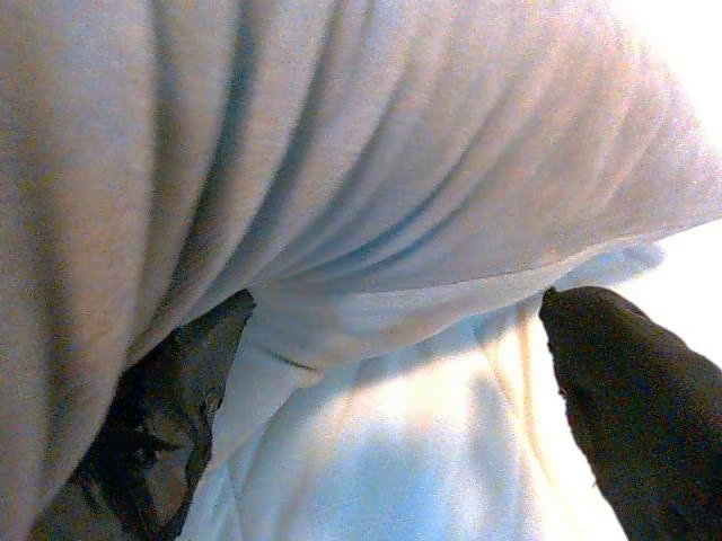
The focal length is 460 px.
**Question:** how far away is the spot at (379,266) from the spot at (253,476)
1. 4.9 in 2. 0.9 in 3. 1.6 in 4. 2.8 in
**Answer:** 1

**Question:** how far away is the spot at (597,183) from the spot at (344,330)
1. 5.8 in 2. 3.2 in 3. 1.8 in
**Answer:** 2

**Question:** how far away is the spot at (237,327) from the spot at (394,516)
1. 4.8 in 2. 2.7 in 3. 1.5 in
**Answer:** 1

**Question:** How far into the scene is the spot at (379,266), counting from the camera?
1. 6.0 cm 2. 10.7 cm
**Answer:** 2

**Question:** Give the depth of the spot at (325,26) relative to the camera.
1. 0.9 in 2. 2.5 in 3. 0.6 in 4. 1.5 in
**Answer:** 2

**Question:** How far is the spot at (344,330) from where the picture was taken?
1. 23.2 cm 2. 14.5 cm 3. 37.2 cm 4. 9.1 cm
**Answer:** 2

